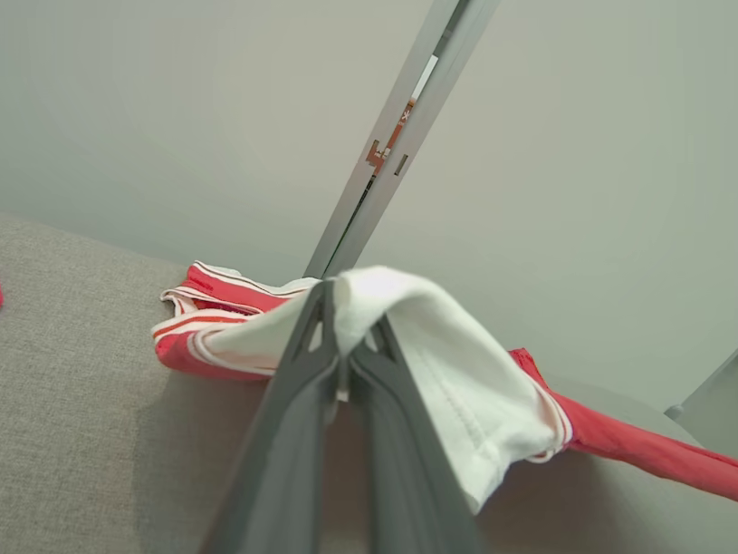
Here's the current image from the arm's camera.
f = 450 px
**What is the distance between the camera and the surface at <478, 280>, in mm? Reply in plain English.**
Along the camera's viewing axis, the surface at <478, 280> is 830 millimetres out.

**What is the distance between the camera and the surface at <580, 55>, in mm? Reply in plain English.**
Along the camera's viewing axis, the surface at <580, 55> is 657 millimetres out.

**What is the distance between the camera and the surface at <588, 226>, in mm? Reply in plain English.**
Along the camera's viewing axis, the surface at <588, 226> is 814 millimetres out.

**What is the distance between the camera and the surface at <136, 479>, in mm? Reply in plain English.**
Along the camera's viewing axis, the surface at <136, 479> is 206 millimetres out.

